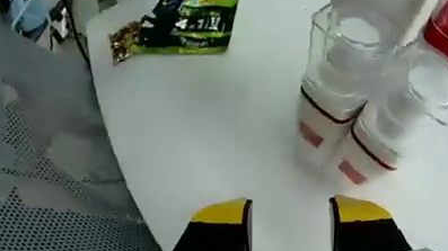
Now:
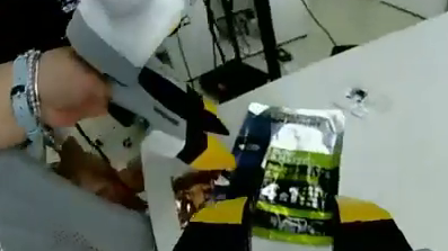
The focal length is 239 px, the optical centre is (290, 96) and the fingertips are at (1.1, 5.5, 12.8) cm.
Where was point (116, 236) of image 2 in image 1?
[62, 80]
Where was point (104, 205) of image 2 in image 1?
[54, 58]
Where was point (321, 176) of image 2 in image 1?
[222, 10]
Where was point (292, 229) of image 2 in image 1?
[197, 45]
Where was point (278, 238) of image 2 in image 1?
[186, 52]
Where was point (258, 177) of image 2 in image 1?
[175, 17]
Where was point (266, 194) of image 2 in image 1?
[179, 25]
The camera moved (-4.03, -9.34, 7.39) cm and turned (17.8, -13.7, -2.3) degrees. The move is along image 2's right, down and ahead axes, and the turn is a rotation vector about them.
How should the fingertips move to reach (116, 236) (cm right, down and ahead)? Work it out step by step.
Same point in image 1: (62, 80)
Lens distortion: too large to triangulate
Depth ≈ 14.5 cm
Right of the camera ≈ -15.9 cm
Down from the camera ≈ 12.9 cm
Offset = (right, down, depth) - fingertips = (-15.9, 12.9, 14.5) - (1.1, 5.5, 12.8) = (-17.0, 7.4, 1.7) cm
Between the fingers? no
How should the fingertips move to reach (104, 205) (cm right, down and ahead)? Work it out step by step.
Same point in image 1: (54, 58)
Lens distortion: too large to triangulate
Depth ≈ 15.7 cm
Right of the camera ≈ -17.8 cm
Down from the camera ≈ 10.5 cm
Offset = (right, down, depth) - fingertips = (-17.8, 10.5, 15.7) - (1.1, 5.5, 12.8) = (-18.9, 5.0, 2.9) cm
Between the fingers? no
